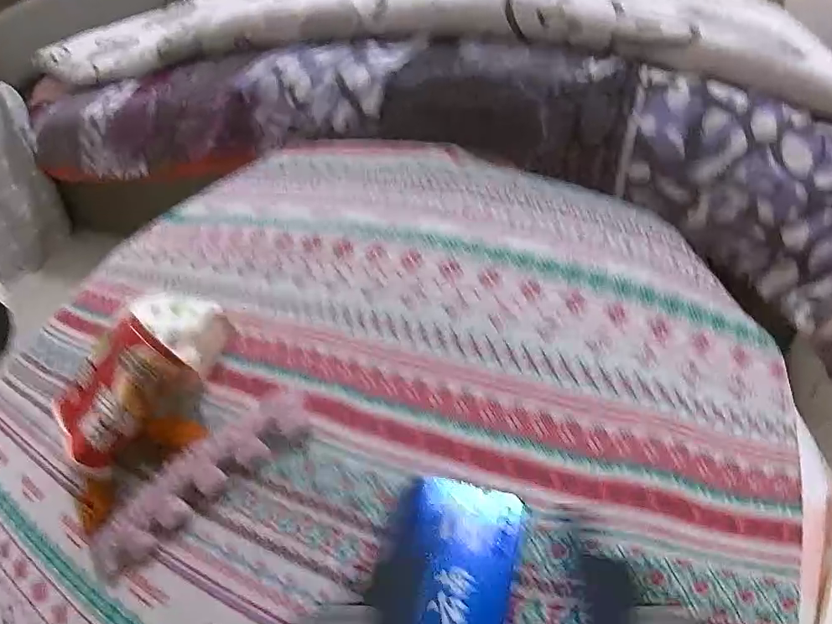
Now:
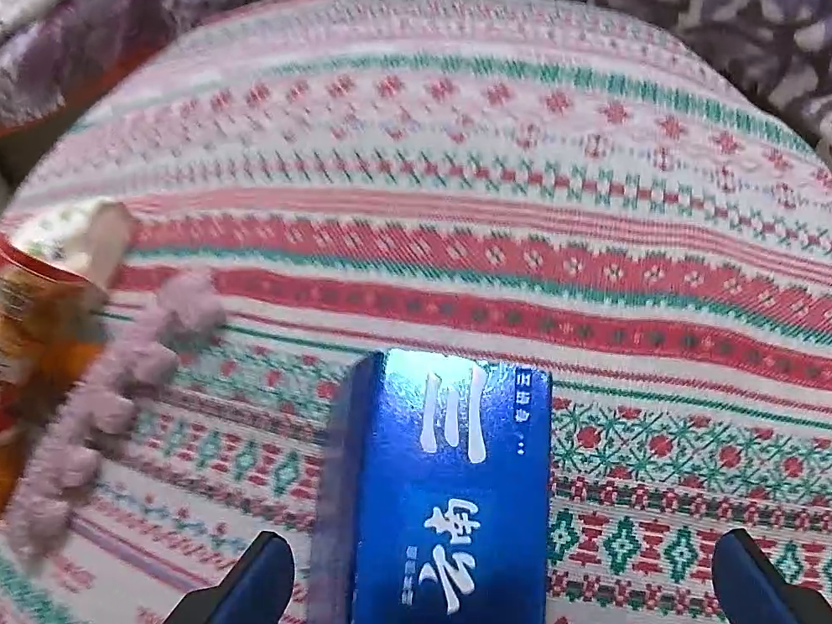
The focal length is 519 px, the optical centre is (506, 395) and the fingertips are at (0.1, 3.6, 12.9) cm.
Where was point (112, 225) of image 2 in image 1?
[217, 330]
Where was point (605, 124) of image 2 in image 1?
[608, 323]
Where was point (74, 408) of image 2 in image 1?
[179, 469]
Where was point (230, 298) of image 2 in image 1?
[314, 417]
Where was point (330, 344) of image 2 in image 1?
[388, 466]
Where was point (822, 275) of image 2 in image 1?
[754, 452]
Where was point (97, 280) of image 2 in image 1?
[200, 371]
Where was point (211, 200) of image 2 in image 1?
[302, 334]
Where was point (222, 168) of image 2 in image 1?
[311, 307]
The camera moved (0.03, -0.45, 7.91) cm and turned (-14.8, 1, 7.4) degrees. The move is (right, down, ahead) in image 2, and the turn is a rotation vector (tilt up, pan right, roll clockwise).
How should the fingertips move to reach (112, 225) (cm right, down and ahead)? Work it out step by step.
Match in image 1: (217, 330)
Lens distortion: too large to triangulate
Estimated depth ≈ 19.4 cm
Right of the camera ≈ -19.8 cm
Down from the camera ≈ -8.6 cm
Offset = (right, down, depth) - fingertips = (-19.8, -8.6, 19.4) - (0.1, 3.6, 12.9) = (-19.9, -12.2, 6.5) cm
Would closing now pinch that exact spot? no
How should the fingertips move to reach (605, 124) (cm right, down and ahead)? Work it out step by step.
Match in image 1: (608, 323)
Lens distortion: too large to triangulate
Estimated depth ≈ 21.4 cm
Right of the camera ≈ 4.6 cm
Down from the camera ≈ -12.6 cm
Offset = (right, down, depth) - fingertips = (4.6, -12.6, 21.4) - (0.1, 3.6, 12.9) = (4.5, -16.2, 8.5) cm
Would closing now pinch that exact spot? no
